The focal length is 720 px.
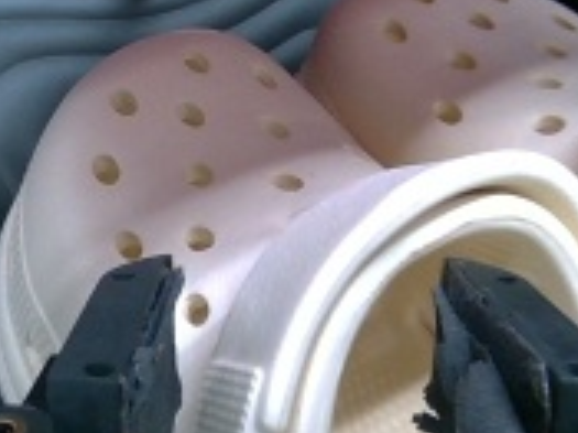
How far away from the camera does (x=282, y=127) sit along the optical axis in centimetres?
18.6

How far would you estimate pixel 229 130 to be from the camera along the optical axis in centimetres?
18.2

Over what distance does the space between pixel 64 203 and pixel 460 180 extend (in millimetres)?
98

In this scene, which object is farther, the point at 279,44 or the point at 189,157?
the point at 279,44

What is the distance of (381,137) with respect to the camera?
8.08 inches

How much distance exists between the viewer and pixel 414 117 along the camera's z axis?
0.656 ft

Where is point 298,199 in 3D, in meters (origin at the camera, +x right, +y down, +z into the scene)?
(0.002, -0.003, 0.161)

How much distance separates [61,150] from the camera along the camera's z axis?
176 mm

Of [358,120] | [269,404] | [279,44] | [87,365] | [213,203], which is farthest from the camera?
[279,44]

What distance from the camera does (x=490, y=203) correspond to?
0.10 meters

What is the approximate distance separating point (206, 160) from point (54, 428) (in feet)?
0.37

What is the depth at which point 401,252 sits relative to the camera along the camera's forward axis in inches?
3.83

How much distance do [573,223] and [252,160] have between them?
0.08m

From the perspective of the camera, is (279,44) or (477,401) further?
(279,44)

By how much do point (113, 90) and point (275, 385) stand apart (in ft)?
0.36

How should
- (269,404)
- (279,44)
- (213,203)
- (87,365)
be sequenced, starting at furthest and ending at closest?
(279,44) → (213,203) → (269,404) → (87,365)

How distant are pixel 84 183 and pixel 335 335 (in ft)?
0.29

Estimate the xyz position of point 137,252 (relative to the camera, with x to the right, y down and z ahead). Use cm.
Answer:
(-3.5, 0.8, 16.1)

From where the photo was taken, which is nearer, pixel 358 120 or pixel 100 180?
pixel 100 180

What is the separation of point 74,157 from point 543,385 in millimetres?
130

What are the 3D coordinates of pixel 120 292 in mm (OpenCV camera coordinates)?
(-22, 10, 90)

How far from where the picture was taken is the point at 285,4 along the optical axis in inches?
12.70

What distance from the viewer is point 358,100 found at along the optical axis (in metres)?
0.21
